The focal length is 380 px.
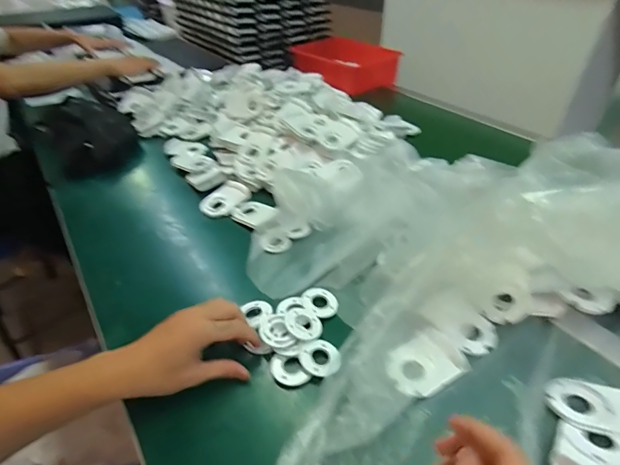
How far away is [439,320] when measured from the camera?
0.429 metres

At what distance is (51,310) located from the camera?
5.213 feet

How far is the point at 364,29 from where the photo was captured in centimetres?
152.2

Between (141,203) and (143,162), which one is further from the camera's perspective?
(143,162)

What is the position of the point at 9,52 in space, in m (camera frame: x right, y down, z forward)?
(-0.948, -0.568, 1.184)

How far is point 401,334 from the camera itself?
1.372 feet

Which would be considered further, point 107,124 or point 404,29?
point 404,29

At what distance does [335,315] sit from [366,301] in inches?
1.89

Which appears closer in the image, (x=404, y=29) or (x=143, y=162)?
(x=143, y=162)

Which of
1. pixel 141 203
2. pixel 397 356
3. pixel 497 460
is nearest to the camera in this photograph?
pixel 497 460

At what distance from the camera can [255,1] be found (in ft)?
3.707

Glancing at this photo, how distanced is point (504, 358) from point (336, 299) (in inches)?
7.76

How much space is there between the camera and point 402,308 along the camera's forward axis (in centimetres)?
42.4

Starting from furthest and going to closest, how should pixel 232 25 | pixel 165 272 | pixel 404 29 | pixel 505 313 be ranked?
pixel 404 29 → pixel 232 25 → pixel 165 272 → pixel 505 313

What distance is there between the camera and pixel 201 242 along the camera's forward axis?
0.576m

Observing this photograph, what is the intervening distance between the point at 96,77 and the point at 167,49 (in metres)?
0.532

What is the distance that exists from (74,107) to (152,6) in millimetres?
1609

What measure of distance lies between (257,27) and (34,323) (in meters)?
1.482

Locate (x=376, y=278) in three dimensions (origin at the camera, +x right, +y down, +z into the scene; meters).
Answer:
(0.077, 0.053, 0.435)

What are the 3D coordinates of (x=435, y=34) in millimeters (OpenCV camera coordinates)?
(542, -856, 1626)

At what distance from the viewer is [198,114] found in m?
0.910

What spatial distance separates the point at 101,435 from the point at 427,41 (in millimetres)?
1866

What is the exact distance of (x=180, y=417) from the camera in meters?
0.373
